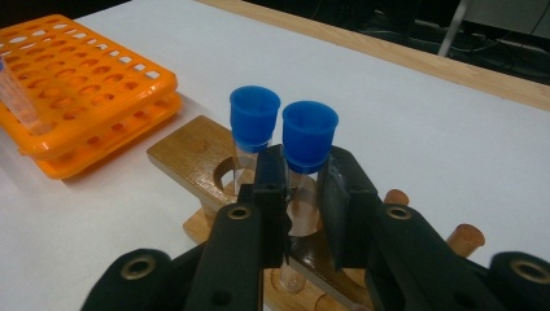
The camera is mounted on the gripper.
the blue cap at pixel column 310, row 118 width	0.013 m
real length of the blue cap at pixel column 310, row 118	0.020 m
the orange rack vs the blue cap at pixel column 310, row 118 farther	the orange rack
